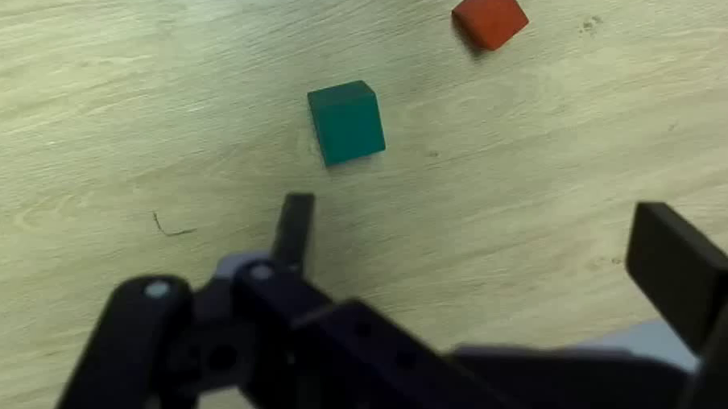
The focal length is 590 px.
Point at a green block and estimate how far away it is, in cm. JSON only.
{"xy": [351, 127], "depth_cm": 47.7}
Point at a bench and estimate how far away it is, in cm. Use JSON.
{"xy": [72, 139], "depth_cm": 47.8}
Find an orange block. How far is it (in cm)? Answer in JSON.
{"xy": [492, 19], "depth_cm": 48.4}
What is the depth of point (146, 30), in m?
0.463
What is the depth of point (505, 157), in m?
0.573
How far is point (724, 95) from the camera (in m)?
0.604
